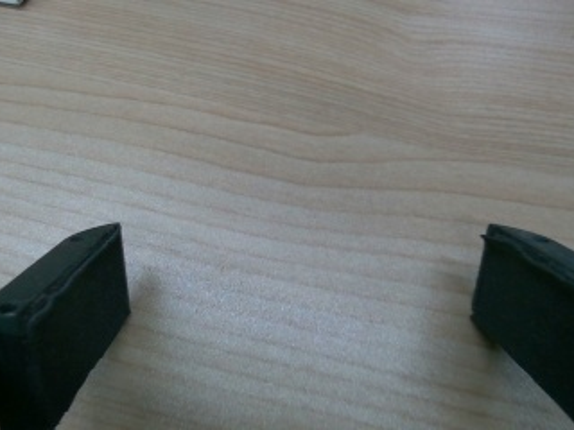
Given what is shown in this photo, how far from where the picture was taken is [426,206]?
0.374 feet

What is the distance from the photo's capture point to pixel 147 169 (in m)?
0.116

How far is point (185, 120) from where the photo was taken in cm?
12.4

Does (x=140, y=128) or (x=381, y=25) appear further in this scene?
(x=381, y=25)

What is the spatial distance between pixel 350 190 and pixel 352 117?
2.7cm

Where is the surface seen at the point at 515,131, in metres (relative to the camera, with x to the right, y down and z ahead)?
(0.072, -0.026, 0.127)

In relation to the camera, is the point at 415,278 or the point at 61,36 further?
the point at 61,36

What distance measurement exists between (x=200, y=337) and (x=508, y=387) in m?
0.074

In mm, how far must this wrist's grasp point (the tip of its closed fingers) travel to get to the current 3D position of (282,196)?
13

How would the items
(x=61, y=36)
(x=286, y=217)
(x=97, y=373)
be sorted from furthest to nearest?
(x=61, y=36)
(x=286, y=217)
(x=97, y=373)

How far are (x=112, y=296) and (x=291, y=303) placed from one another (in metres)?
0.044

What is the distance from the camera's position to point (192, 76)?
0.434ft

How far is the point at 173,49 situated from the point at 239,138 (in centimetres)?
4.7

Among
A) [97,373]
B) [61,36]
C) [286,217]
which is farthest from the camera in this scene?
[61,36]

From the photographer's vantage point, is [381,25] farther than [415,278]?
Yes

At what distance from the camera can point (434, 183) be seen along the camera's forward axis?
0.118 meters

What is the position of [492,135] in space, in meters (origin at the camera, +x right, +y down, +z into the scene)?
(0.065, -0.025, 0.126)

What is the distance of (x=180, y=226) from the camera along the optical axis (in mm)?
108

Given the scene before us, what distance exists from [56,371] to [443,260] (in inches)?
3.67

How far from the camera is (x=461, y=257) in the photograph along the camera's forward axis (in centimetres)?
10.8

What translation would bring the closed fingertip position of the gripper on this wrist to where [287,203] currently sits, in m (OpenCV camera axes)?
(-0.002, -0.010, 0.000)

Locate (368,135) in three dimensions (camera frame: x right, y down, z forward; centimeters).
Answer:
(2.6, -2.5, 12.4)

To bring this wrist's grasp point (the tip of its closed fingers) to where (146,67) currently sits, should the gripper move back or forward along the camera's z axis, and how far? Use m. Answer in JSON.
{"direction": "forward", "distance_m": 0.021}

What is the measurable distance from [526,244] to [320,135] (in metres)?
0.067

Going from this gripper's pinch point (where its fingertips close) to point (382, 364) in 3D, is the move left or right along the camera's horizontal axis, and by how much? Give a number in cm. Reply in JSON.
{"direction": "right", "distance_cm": 2.1}

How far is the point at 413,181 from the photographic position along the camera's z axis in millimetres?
118

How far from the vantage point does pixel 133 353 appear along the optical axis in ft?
0.306
